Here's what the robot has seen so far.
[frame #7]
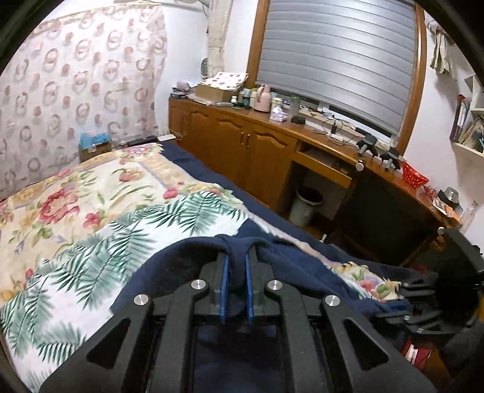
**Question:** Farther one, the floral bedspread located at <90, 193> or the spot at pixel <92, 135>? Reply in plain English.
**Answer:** In terms of distance to the camera, between the floral bedspread located at <90, 193> and the spot at pixel <92, 135> the larger belongs to the spot at pixel <92, 135>.

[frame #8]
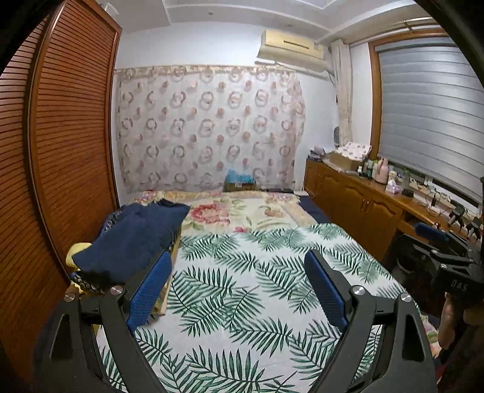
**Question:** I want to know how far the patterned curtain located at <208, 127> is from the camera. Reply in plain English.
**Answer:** Seen from the camera, the patterned curtain located at <208, 127> lies at a depth of 6.1ft.

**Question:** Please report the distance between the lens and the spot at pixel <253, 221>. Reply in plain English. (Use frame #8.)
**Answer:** Relative to the camera, the spot at pixel <253, 221> sits at a depth of 3.6ft.

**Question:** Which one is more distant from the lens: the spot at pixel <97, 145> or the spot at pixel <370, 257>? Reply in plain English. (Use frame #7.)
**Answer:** Between the spot at pixel <97, 145> and the spot at pixel <370, 257>, the more distant from the lens is the spot at pixel <97, 145>.

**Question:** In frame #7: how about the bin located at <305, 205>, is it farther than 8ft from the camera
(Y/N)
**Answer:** N

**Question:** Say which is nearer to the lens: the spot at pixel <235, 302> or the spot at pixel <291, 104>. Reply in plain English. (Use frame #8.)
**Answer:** Of the spot at pixel <235, 302> and the spot at pixel <291, 104>, nearest the camera position is the spot at pixel <235, 302>.

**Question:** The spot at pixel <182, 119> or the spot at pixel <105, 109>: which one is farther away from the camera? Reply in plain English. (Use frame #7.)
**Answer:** Between the spot at pixel <182, 119> and the spot at pixel <105, 109>, the greater distance from the camera belongs to the spot at pixel <182, 119>.

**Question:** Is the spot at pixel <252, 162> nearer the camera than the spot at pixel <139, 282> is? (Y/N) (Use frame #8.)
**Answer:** N

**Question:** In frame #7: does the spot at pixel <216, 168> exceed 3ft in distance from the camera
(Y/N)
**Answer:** Y

